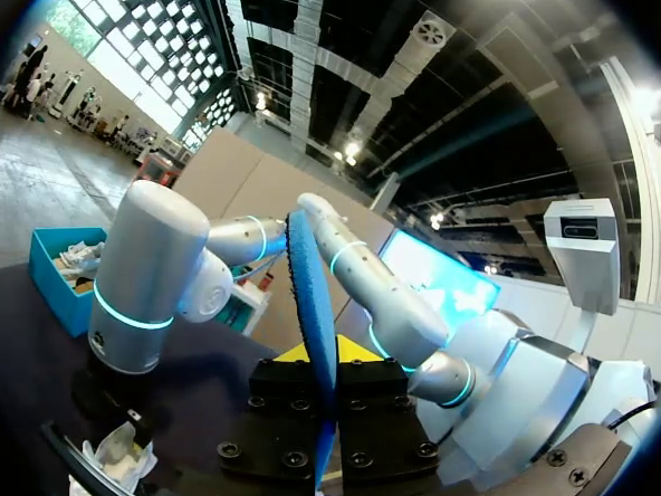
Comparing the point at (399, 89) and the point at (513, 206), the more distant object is the point at (513, 206).
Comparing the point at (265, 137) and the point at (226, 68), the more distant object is the point at (265, 137).
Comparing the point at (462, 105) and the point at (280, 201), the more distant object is the point at (462, 105).
